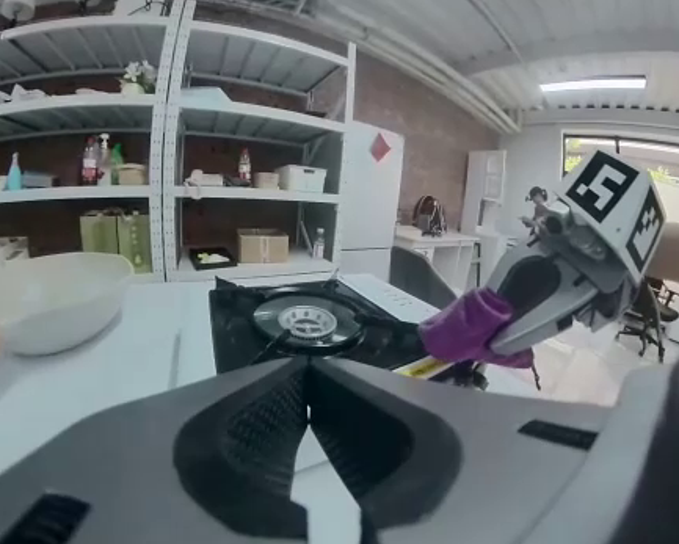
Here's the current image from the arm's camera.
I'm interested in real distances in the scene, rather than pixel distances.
| Distance (pixel (378, 69), pixel (290, 148)) | 1.38 metres. |
| estimated depth of pixel (378, 69) | 1.95 metres. |
| pixel (290, 148) camera range | 1.71 metres. |
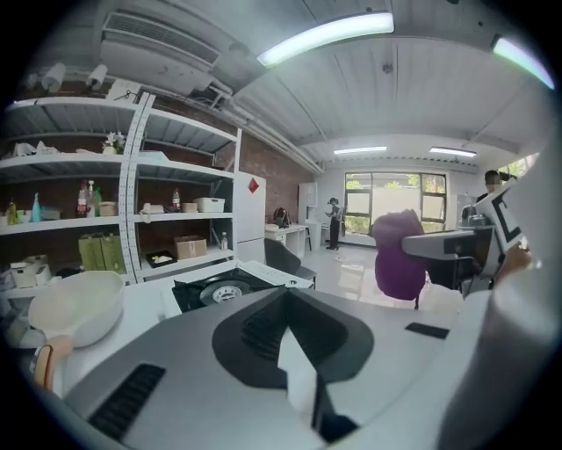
| Distance (pixel (309, 114), pixel (387, 155)) | 2.98 metres. |
| estimated depth of pixel (309, 114) | 1.88 metres. |
| pixel (286, 177) camera range | 3.34 metres. |
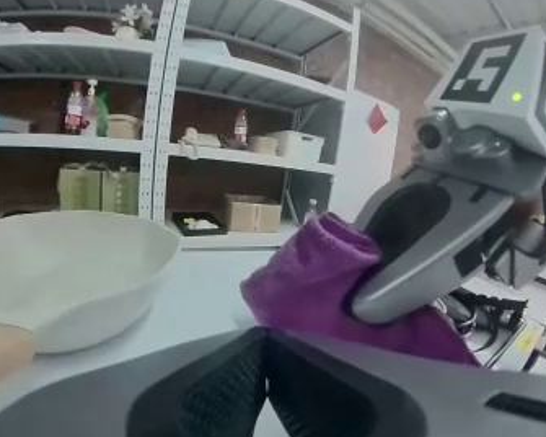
| Distance (pixel (154, 88), pixel (162, 255)) | 0.86 metres. |
| estimated depth of pixel (312, 17) | 1.14 metres. |
| pixel (162, 255) camera range | 0.34 metres. |
